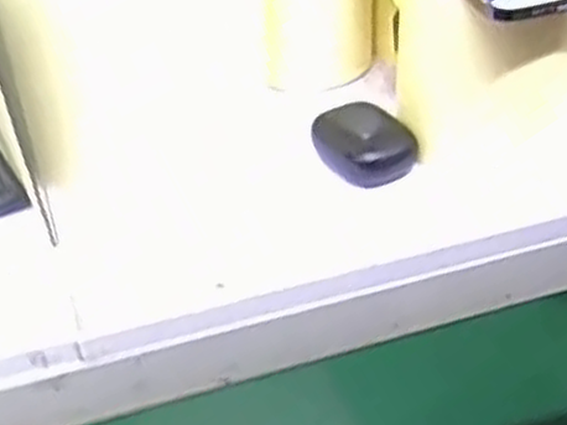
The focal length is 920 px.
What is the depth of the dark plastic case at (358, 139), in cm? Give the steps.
Opposite edges: (313, 144), (418, 144)
Real span ≈ 5.9 cm
Span in pixels = 418 − 313 = 105 px
Distance = focal length × real span ÷ span in pixels = 920 × 5.9 ÷ 105 = 51.7 cm
